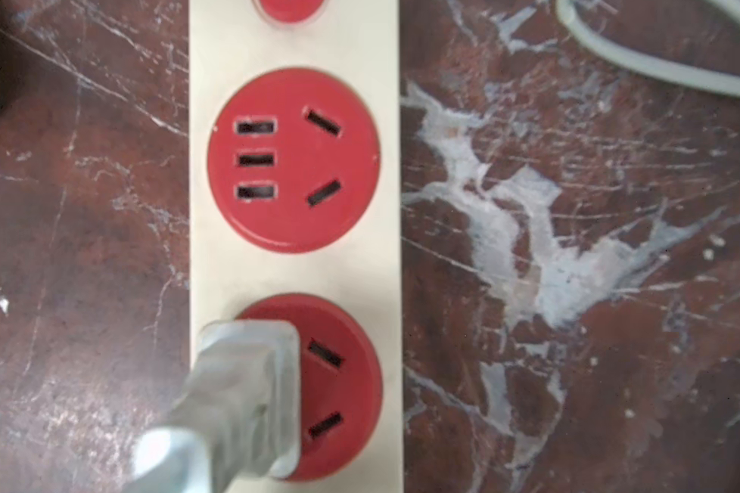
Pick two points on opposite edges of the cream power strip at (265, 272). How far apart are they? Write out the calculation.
Real size ≈ 4.6 cm
Edge pixels: (189, 274), (401, 271)
Size in pixels = √((401 − 189)² + (274 − 271)²) = 212 px
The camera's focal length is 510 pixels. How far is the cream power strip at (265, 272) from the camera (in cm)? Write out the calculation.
Distance from the camera = focal length × real size ÷ size in pixels = 510 × 4.6 ÷ 212 = 11.1 cm
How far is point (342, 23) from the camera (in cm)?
10.9
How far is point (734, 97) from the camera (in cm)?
12.8
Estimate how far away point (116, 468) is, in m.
0.143
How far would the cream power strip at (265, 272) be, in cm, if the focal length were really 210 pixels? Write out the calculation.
Distance from the camera = focal length × real size ÷ size in pixels = 210 × 4.6 ÷ 212 = 4.6 cm
